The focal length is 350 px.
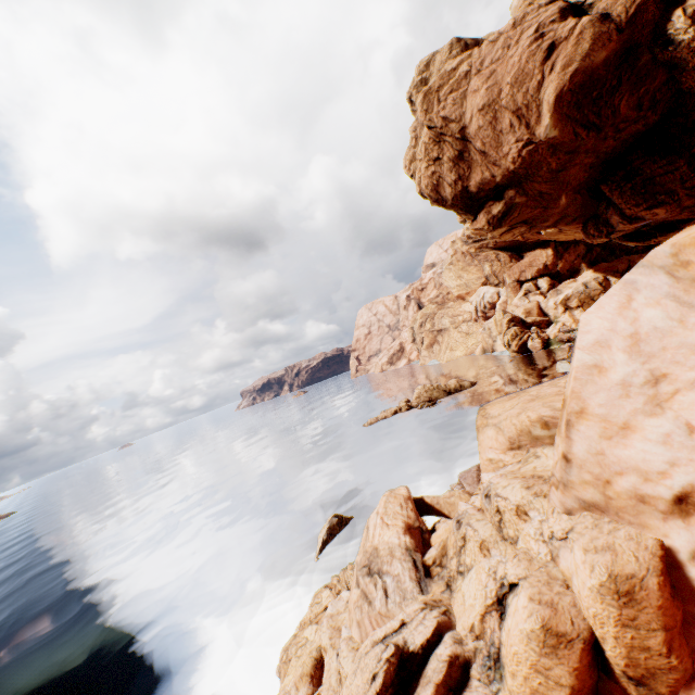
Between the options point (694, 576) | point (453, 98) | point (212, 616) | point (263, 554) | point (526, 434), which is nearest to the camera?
point (694, 576)

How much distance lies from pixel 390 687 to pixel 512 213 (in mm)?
36369

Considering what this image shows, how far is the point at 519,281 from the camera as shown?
6688 centimetres

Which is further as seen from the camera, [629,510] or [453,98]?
[453,98]

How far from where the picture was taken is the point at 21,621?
28.2 meters

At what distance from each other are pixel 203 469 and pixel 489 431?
6572cm

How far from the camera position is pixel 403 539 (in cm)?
1012

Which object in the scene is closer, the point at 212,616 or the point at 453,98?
the point at 212,616

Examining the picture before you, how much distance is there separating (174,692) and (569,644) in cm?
1788

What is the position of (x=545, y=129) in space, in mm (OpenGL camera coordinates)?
(14828, 16291, -26000)

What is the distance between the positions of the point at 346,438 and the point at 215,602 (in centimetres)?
2824

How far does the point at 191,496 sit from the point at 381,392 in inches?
1642

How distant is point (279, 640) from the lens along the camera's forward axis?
51.8 ft

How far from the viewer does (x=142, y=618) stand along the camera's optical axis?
21.8 meters

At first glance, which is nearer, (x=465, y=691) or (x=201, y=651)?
(x=465, y=691)

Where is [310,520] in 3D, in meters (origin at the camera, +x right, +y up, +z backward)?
(-2.88, -13.29, -26.67)

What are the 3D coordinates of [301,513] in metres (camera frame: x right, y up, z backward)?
(-3.80, -13.64, -28.62)

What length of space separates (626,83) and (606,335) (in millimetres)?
29917

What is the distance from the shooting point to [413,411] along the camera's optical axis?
159ft

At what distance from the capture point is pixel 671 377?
5109 millimetres

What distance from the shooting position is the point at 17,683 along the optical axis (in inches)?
786

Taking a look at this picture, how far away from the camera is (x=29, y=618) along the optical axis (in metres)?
28.2

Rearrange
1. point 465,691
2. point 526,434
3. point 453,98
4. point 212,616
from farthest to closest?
point 453,98 → point 212,616 → point 526,434 → point 465,691
